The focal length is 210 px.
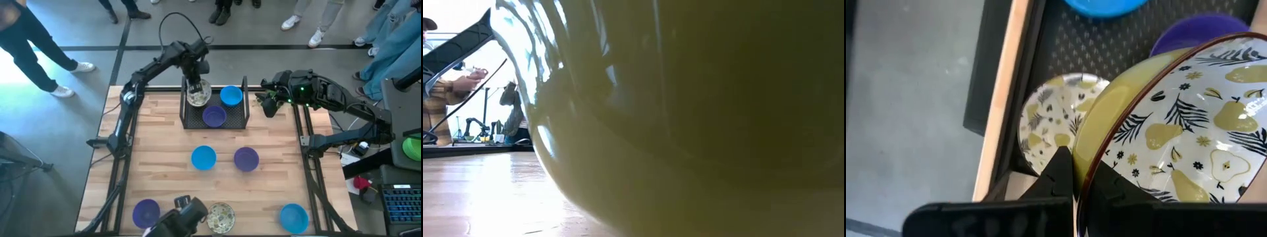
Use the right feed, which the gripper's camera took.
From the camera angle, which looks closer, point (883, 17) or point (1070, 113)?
point (1070, 113)

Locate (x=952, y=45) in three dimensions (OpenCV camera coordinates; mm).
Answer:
(-544, -389, 1090)

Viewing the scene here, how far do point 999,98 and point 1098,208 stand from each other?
0.732ft

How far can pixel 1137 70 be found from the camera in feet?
0.299

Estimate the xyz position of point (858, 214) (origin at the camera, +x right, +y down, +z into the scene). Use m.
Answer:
(-1.188, 0.555, 1.254)

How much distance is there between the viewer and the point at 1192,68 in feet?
0.358

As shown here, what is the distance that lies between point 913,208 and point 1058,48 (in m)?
1.418

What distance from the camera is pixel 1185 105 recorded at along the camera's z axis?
0.430 ft

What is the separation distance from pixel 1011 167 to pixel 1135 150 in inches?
6.69

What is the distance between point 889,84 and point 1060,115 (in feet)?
4.210

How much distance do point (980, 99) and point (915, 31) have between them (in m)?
0.813

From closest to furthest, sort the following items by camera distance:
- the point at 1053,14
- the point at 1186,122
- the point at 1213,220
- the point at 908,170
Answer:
the point at 1213,220 < the point at 1186,122 < the point at 1053,14 < the point at 908,170

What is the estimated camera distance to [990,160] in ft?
0.883

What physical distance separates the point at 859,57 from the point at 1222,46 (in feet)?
5.122

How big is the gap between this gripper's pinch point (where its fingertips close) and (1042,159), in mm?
129

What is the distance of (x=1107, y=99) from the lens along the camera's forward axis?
0.091 m

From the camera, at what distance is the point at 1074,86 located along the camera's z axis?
227 millimetres

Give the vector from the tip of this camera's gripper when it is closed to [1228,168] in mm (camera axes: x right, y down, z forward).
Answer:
(96, 11, 22)

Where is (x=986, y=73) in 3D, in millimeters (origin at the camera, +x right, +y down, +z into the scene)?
(-200, -129, 591)

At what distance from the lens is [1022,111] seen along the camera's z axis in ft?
0.693

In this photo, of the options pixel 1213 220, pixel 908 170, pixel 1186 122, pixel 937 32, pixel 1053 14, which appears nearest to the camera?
pixel 1213 220

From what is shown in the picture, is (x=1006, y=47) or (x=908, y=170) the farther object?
(x=908, y=170)

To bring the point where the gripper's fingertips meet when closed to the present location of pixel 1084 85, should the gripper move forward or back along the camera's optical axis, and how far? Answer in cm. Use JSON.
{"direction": "forward", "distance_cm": 11.4}

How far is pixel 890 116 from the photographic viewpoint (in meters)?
1.158

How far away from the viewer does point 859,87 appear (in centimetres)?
114.6

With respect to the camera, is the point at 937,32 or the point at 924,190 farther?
the point at 924,190

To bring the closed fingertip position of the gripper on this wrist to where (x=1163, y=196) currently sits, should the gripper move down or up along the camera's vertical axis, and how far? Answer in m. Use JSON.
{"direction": "down", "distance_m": 0.032}
